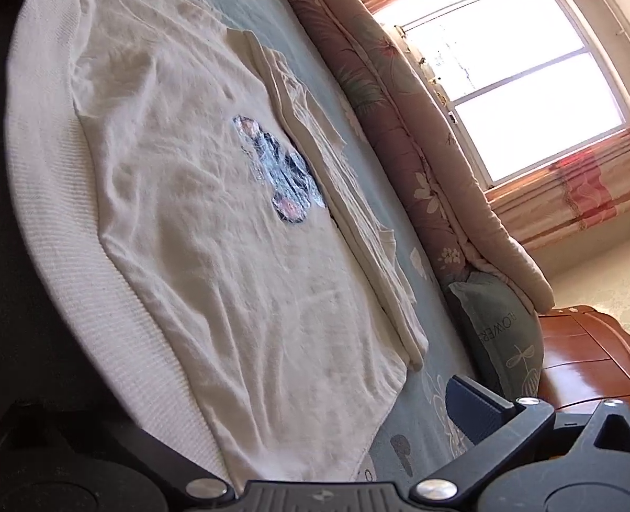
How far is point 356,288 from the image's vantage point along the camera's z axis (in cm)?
36.2

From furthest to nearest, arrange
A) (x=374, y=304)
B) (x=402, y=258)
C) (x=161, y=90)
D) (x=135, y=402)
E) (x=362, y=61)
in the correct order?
(x=362, y=61) → (x=402, y=258) → (x=374, y=304) → (x=161, y=90) → (x=135, y=402)

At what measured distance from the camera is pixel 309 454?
0.189 m

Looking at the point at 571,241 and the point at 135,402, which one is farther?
the point at 571,241

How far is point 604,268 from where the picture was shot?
1.986 meters

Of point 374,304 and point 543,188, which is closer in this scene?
point 374,304

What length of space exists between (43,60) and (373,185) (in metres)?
0.652

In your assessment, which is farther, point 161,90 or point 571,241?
point 571,241

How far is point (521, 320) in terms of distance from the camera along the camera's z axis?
91.5 centimetres

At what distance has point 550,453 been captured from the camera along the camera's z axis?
0.072 metres

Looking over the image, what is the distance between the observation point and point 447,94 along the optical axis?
8.210 ft

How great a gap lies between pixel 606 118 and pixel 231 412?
315.5 cm

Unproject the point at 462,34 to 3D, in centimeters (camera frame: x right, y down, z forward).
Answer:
(107.1, -166.6, 240.5)

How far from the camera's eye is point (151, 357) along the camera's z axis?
0.364 ft

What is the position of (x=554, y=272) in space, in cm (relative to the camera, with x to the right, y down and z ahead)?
(167.0, 8.5, 235.1)

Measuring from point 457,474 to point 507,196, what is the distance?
8.476 feet

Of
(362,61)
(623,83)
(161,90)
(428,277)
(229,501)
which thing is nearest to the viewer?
(229,501)

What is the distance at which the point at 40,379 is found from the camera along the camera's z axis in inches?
3.60

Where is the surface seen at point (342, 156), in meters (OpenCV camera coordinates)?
(0.041, -0.153, 0.581)

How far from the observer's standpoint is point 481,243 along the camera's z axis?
1.031 meters

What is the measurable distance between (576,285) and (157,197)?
250.9cm

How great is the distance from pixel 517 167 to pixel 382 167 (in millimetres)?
1910

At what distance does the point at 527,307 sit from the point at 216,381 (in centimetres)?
106.6
